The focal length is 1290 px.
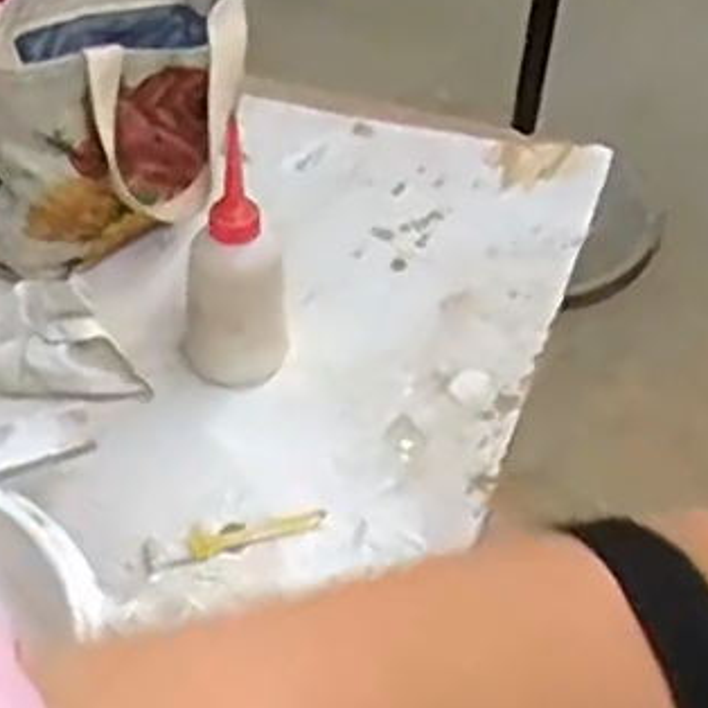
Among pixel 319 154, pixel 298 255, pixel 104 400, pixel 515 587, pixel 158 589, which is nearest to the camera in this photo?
pixel 515 587

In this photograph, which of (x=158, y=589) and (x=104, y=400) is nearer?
(x=158, y=589)

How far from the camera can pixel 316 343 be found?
2.755 ft

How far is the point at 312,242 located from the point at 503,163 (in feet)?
0.54

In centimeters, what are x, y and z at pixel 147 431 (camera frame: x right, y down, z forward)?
(-12.4, 4.7, 77.6)

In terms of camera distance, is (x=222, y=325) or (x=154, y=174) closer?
(x=222, y=325)

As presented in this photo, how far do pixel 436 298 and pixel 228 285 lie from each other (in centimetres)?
17.6

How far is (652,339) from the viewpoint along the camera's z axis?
6.146 feet

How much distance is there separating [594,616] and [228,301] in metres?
0.47

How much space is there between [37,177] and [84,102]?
5.7cm

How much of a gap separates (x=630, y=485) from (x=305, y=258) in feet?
3.69

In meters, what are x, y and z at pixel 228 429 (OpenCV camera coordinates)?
(-0.077, 0.046, 0.791)

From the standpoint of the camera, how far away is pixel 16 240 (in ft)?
2.70

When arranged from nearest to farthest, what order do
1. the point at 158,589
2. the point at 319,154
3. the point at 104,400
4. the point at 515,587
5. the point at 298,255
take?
the point at 515,587 < the point at 158,589 < the point at 104,400 < the point at 298,255 < the point at 319,154

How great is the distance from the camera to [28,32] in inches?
33.39

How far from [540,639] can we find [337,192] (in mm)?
672

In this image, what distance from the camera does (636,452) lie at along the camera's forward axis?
1.89m

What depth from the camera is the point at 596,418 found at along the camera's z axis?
1.89m

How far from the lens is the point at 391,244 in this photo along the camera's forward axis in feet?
2.92

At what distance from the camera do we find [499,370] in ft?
2.62

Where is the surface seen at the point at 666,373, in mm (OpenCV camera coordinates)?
(439, 25, 1884)

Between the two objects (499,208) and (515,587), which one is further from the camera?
(499,208)

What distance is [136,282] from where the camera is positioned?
2.774ft
